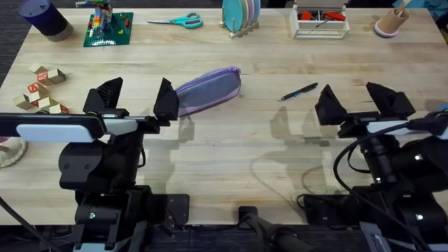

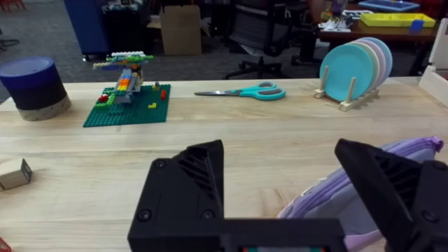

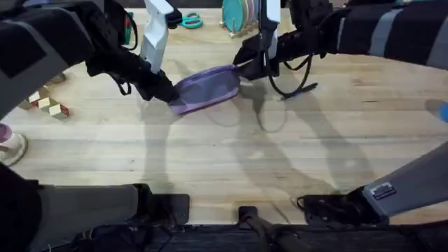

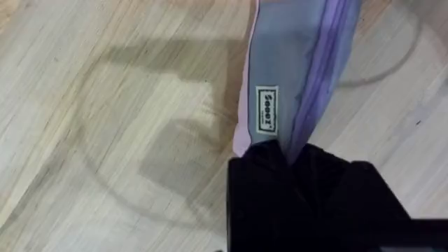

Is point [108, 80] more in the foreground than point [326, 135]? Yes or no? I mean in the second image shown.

no

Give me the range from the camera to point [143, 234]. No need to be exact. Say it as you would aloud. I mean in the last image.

twenty-seven centimetres

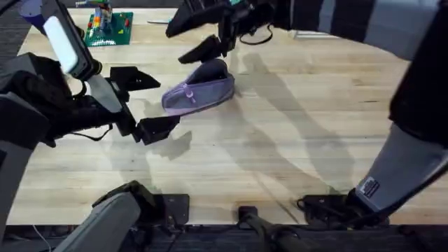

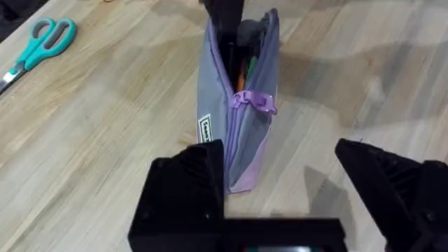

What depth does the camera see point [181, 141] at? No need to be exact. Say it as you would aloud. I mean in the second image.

forty-six centimetres

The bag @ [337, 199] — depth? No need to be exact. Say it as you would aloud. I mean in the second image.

twenty-five centimetres

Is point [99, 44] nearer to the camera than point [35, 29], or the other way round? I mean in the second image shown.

point [99, 44]

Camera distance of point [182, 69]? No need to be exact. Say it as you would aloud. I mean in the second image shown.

two hundred eighty-six centimetres

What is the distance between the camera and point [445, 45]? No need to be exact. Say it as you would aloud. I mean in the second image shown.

fifty-six centimetres

